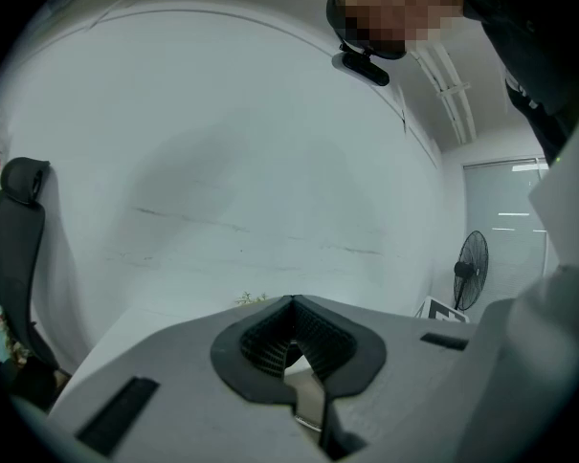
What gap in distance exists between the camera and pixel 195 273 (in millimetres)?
384

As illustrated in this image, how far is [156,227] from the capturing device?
331 millimetres

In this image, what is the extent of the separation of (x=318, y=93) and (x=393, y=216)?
0.797 meters

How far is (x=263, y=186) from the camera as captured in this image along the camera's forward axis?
0.451 metres

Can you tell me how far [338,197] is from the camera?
576 millimetres

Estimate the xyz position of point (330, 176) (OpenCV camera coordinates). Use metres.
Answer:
(0.169, -0.225, 0.554)

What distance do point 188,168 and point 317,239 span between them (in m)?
0.499

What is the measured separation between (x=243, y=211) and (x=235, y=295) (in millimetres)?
270

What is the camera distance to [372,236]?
0.682 meters

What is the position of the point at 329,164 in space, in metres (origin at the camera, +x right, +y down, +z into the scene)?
(0.167, -0.280, 0.551)

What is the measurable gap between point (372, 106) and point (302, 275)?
1110 millimetres

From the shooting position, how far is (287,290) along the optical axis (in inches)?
19.97

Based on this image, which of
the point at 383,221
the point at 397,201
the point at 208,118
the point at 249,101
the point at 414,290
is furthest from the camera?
the point at 414,290

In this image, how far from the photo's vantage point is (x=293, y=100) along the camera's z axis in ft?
1.530

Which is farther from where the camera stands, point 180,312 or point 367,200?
point 367,200

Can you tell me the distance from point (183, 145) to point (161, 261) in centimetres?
35.5

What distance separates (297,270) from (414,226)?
3.407ft

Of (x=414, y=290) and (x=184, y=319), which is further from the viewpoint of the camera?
(x=414, y=290)

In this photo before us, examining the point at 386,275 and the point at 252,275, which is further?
the point at 386,275

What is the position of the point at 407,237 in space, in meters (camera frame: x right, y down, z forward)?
(0.834, 0.051, 0.858)

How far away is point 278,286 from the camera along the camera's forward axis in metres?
0.491

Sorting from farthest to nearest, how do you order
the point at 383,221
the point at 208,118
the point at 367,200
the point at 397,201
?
the point at 397,201 > the point at 383,221 > the point at 367,200 > the point at 208,118

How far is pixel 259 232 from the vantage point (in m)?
0.456
